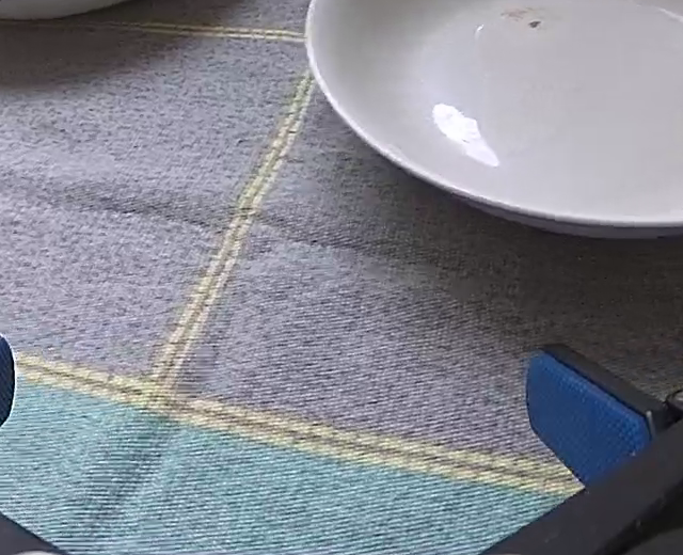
(1) Which of the point at <255, 537> or the point at <244, 371> is the shorter distance from the camera?
Solution: point at <255, 537>
(2) depth of the point at <107, 188>
[m]
Solution: 0.237
(3) How far into the scene is the point at <654, 512>, counting from the camera? [m]
Solution: 0.072
